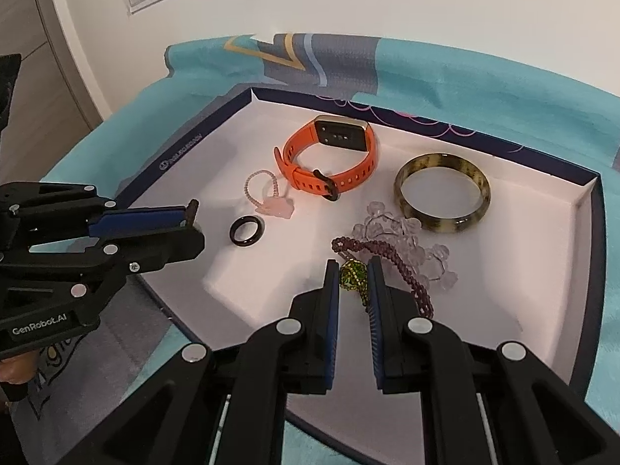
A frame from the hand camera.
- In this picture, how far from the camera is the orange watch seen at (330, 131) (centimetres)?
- Approximately 22.4 cm.
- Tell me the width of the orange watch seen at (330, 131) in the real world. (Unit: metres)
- Something like 0.068 m.
